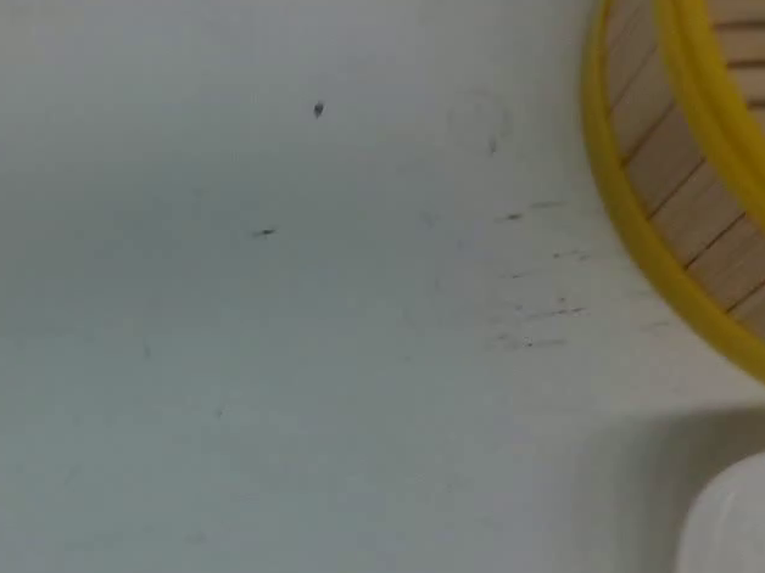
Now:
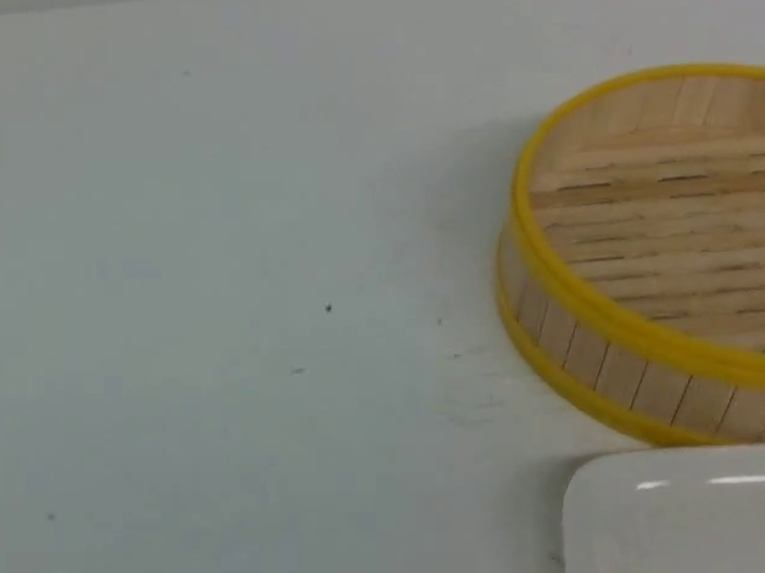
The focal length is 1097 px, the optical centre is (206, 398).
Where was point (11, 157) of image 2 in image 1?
out of view
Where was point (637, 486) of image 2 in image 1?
out of view
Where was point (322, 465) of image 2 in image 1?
[303, 403]
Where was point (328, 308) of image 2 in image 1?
[322, 113]
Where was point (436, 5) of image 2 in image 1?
out of view
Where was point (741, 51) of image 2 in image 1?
out of view
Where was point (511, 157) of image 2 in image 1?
out of view
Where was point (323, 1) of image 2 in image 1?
out of view
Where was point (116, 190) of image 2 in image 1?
out of view
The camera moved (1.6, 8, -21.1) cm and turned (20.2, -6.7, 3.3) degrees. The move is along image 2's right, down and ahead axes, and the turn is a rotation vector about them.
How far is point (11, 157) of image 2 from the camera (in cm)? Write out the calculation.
Match in image 1: out of view, so can't triangulate
Depth by eye ≈ 67.6 cm
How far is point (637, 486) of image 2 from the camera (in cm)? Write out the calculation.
Match in image 1: out of view, so can't triangulate
Depth by eye ≈ 48.6 cm
